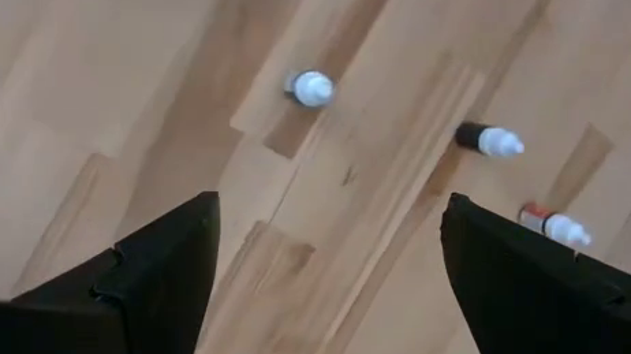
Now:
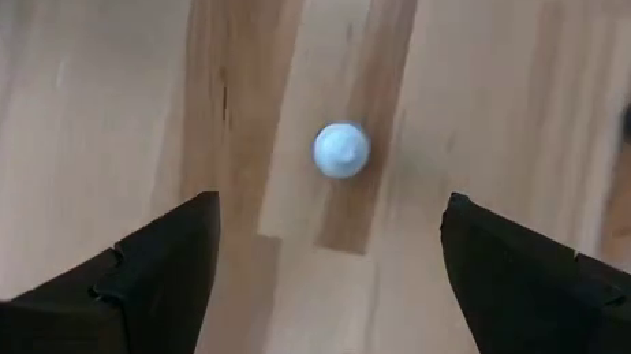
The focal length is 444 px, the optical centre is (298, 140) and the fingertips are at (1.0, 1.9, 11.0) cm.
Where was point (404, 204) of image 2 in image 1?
[326, 137]
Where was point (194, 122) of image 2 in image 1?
[213, 34]
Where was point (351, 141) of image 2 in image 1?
[329, 87]
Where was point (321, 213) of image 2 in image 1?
[275, 124]
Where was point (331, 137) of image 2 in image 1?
[315, 80]
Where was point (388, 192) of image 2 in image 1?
[320, 125]
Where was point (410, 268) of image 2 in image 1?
[315, 177]
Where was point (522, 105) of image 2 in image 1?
[410, 103]
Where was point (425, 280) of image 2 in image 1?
[321, 187]
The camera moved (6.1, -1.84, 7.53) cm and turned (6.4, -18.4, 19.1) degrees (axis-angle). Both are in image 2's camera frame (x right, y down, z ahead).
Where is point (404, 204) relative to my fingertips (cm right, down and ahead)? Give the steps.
Match in image 1: (326, 137)
Lens distortion: small
Without the rotation = (326, 137) rotated by (-6.4, 18.4, -19.1) degrees = (481, 153)
Shift in x = 481 - 404 = 77 px
Pixels from centre = 481 - 298 = 183 px
Depth = (focal length × move right - pixels from centre × move ahead) / shift = (444 × 6.1 - 183 × 7.53) / 77 = (2708.4 - 1377.99) / 77 = 1330.41 / 77 = 17.3 cm
Right of the camera = (x - centre x) × depth / focal length = (404 - 298) × 17.3 / 444 = 4.1 cm
Down from the camera = (y - centre y) × depth / focal length = (204 - 140) × 17.3 / 444 = 2.5 cm
Offset = (right, down, depth) - fingertips = (4.1, 2.5, 17.3) - (1.0, 1.9, 11.0) = (3.1, 0.6, 6.3) cm
If I closed now, would that point be between the fingertips? no
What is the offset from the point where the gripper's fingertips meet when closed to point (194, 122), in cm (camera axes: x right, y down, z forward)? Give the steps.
Match in image 1: (213, 34)
Lens distortion: small
Without the rotation = (213, 34) rotated by (-6.4, 18.4, -19.1) degrees = (334, 95)
Shift in x = 334 - 194 = 140 px
Pixels from centre = 334 - 298 = 36 px
Depth = (focal length × move right - pixels from centre × move ahead) / shift = (444 × 6.1 - 36 × 7.53) / 140 = (2708.4 - 271.08) / 140 = 2437.32 / 140 = 17.4 cm
Right of the camera = (x - centre x) × depth / focal length = (194 - 298) × 17.4 / 444 = -4.1 cm
Down from the camera = (y - centre y) × depth / focal length = (122 - 140) × 17.4 / 444 = -0.7 cm
Offset = (right, down, depth) - fingertips = (-4.1, -0.7, 17.4) - (1.0, 1.9, 11.0) = (-5.1, -2.6, 6.4) cm
If I closed now, would that point be between the fingertips? no
